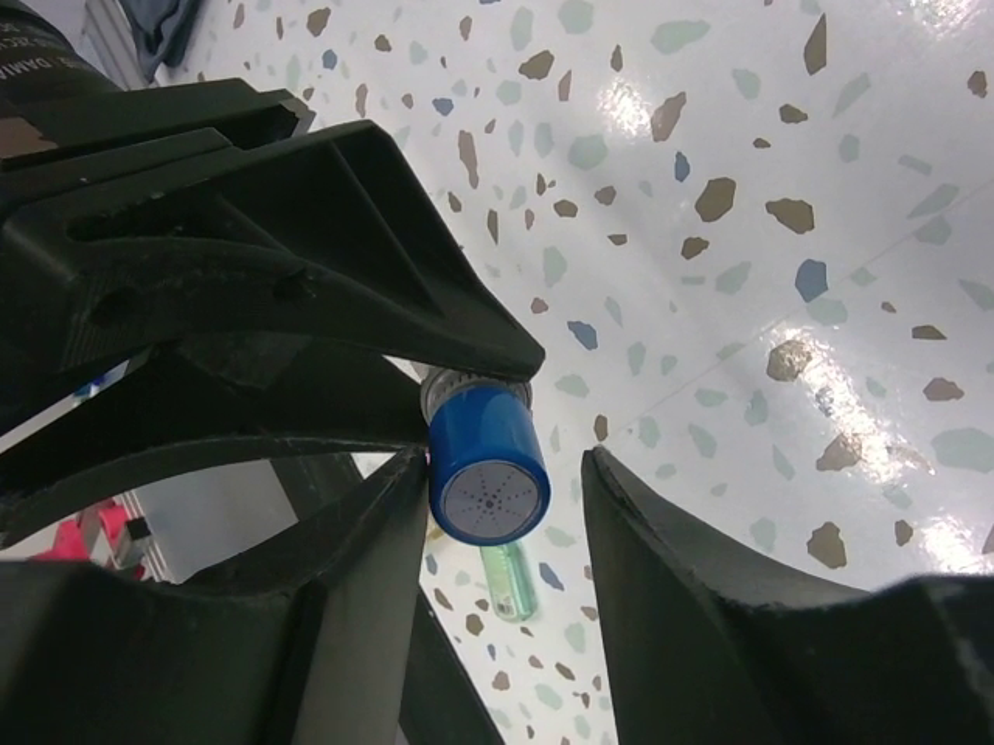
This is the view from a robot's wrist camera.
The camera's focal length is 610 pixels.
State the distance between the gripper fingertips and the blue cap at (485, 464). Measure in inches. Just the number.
0.7
